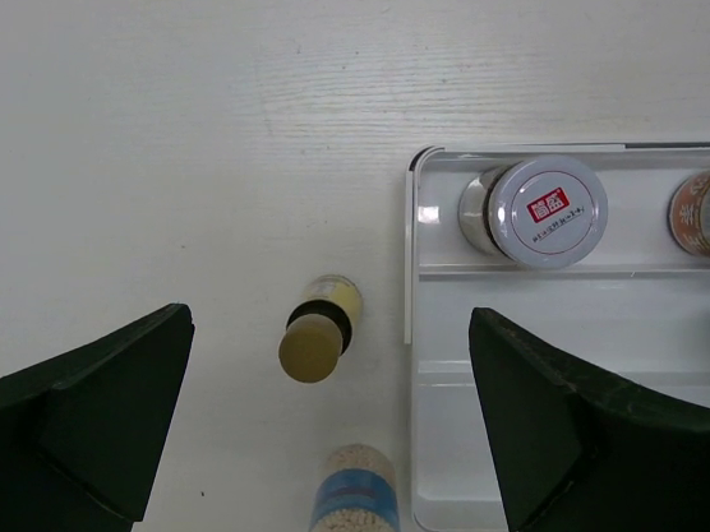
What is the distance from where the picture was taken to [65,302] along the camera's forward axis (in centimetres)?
38.8

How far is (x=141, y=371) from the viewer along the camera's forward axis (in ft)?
0.383

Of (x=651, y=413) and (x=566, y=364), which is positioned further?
(x=566, y=364)

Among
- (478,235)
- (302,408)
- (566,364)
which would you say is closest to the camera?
(566,364)

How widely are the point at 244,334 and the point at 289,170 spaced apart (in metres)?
0.130

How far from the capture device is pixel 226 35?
14.44 inches

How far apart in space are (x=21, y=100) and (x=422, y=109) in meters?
0.306

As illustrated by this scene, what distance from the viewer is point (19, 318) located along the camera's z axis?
390 mm

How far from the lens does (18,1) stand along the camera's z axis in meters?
0.369

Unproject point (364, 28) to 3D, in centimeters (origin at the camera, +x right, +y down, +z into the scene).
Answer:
(0.7, -17.4, 36.3)

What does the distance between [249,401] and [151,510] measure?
0.125 metres

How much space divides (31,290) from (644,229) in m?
0.468

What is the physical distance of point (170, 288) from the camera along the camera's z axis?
384 mm

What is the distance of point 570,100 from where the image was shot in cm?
36.3

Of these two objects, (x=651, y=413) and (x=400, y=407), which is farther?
(x=400, y=407)

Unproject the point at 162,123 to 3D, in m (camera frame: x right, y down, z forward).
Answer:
(-0.145, -0.108, 0.373)

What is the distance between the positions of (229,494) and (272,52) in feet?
1.129

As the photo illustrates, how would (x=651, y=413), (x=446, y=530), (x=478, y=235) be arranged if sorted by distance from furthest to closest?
1. (x=446, y=530)
2. (x=478, y=235)
3. (x=651, y=413)

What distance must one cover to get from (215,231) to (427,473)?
0.808 ft

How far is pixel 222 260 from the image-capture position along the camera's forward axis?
381 millimetres

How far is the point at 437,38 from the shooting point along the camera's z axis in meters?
0.362

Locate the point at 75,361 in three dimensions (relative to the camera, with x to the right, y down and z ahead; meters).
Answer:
(-0.055, 0.019, 0.098)
